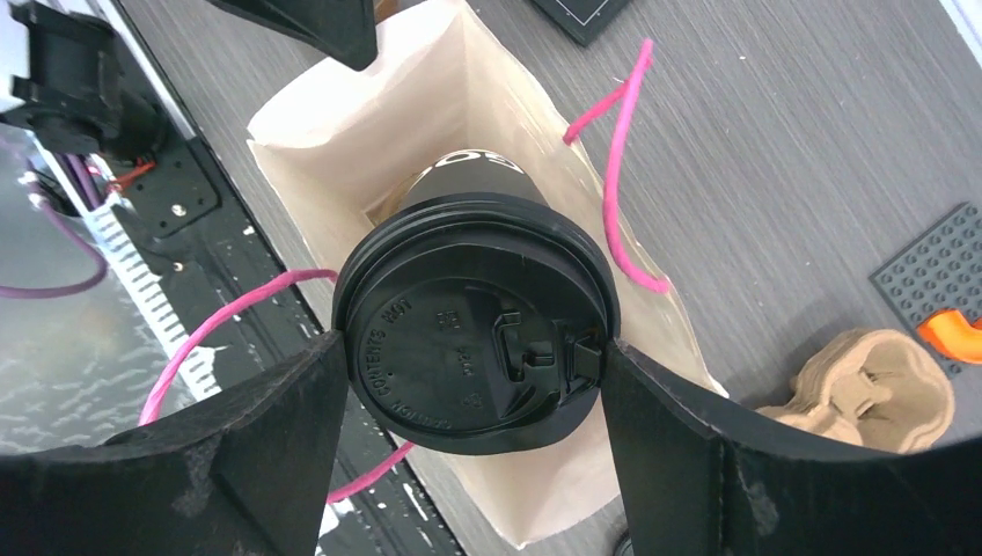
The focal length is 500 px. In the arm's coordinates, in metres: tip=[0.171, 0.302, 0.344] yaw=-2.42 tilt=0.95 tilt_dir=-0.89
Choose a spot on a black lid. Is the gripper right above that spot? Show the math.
Black lid: pixel (478, 319)
Where the gripper would land: (474, 344)
Gap right in the picture: about 0.001 m
Gap up in the picture: about 0.007 m
Picture right, in the arm's axes = (cos(yaw), sin(yaw)) = (cos(-2.42), sin(-2.42)) = (-0.751, -0.661)
Picture up, in the arm's axes = (-sin(yaw), cos(yaw)) = (0.661, -0.751)
Move = gap right * picture right + gap up * picture up = 0.001 * (-0.751, -0.661) + 0.007 * (0.661, -0.751) = (0.004, -0.006) m
Goal = tip + move = (0.171, 0.302) + (0.004, -0.006) = (0.175, 0.296) m
Length of the move = sqrt(0.004^2 + (-0.006)^2) = 0.007 m
Lined up (within 0.02 m)? 0.007 < 0.02, so yes
